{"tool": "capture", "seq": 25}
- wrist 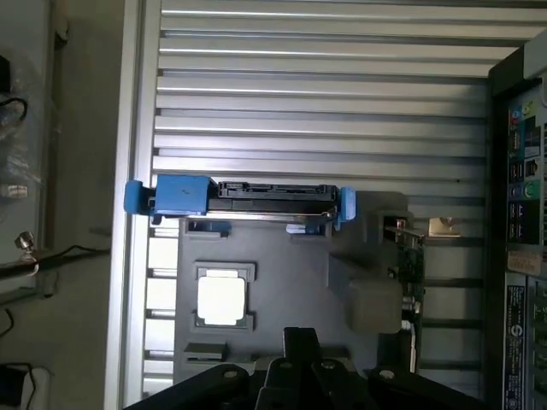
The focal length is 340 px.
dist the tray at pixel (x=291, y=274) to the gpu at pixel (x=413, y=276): 10.9 centimeters
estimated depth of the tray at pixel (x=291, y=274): 31.5 centimeters
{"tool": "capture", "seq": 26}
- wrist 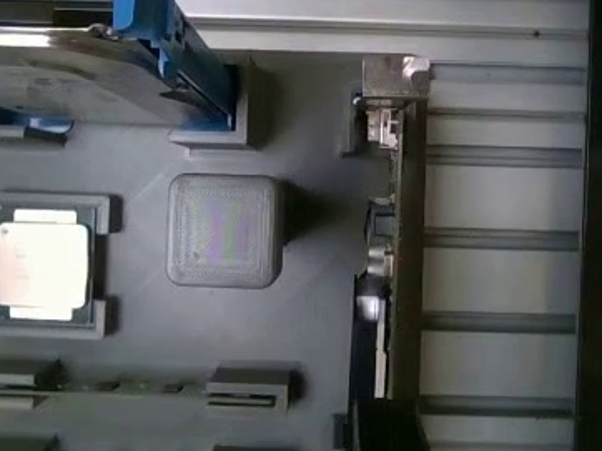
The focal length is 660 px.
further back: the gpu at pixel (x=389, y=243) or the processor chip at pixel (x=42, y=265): the processor chip
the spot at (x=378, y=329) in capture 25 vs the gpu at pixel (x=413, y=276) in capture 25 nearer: the spot at (x=378, y=329) in capture 25
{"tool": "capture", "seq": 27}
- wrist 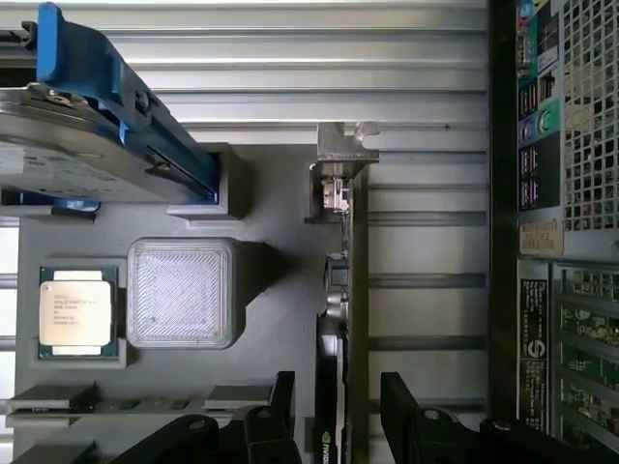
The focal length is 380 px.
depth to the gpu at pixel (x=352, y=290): 15.6 centimeters
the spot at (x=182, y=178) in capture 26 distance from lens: 16.9 centimeters
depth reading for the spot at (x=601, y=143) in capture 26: 28.3 centimeters
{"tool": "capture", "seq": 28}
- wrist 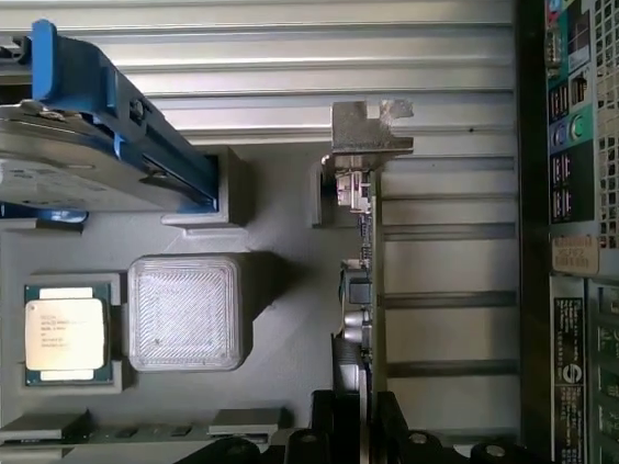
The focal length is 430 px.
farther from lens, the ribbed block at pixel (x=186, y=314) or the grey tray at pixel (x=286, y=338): the grey tray
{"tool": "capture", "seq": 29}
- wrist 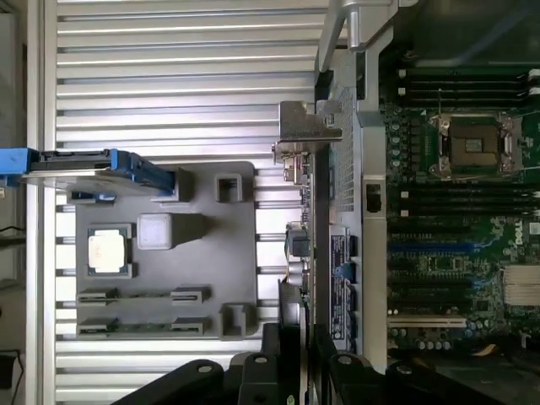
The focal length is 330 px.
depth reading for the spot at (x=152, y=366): 39.9 centimeters
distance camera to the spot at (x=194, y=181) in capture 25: 16.6 centimeters
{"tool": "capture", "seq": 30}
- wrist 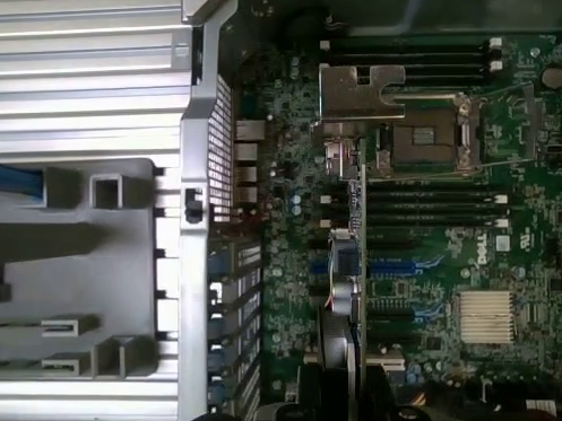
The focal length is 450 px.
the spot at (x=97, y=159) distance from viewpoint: 43.9 centimeters
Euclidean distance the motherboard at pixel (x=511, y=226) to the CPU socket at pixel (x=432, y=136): 10.5 centimeters
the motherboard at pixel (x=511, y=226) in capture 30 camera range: 37.5 centimeters
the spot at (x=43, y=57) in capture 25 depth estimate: 105.0 centimeters
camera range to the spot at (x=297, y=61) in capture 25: 32.8 centimeters
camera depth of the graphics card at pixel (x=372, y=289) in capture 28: 12.9 centimeters
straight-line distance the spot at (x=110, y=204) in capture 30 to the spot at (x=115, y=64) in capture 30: 14.1 centimeters
